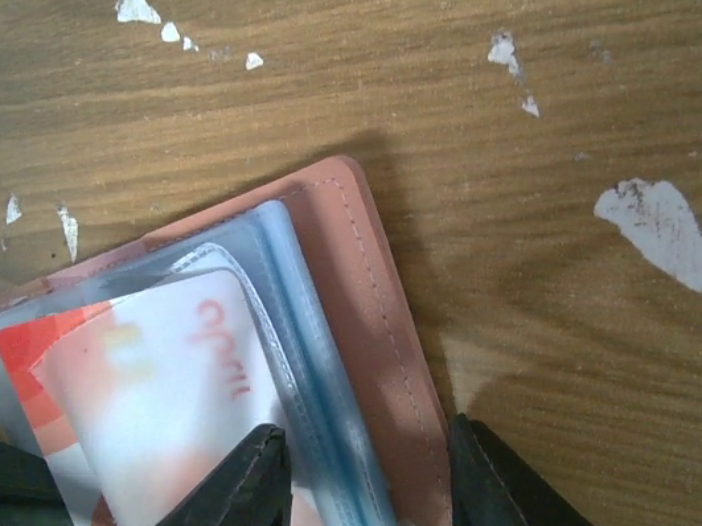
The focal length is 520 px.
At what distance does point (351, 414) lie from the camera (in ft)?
0.30

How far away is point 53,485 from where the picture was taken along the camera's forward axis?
4.46 inches

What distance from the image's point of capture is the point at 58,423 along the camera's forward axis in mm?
107

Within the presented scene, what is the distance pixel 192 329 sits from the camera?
0.09m

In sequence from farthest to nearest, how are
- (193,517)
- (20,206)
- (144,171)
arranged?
(20,206) > (144,171) > (193,517)

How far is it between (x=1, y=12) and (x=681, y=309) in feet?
0.56

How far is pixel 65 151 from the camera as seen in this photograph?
135 mm

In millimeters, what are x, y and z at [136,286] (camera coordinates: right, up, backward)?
(-39, -4, -96)

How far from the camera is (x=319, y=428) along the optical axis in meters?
0.09

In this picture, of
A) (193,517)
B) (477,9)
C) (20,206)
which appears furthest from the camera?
(20,206)

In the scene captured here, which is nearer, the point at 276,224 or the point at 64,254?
the point at 276,224

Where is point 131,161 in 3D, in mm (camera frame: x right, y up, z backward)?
(-52, 24, -124)

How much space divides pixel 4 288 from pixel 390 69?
13.4cm

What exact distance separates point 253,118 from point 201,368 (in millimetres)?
51

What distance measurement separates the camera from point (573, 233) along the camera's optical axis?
3.22 inches

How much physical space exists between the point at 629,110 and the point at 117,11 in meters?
0.11

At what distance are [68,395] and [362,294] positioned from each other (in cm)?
6.3

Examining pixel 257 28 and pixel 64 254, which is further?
pixel 64 254

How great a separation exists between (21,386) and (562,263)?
11.0 cm

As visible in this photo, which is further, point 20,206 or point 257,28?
point 20,206

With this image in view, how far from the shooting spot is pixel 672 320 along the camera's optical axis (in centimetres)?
7.7

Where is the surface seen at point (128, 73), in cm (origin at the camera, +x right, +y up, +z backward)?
(-5.1, 4.4, -12.1)

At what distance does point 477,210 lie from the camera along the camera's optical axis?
0.09 metres
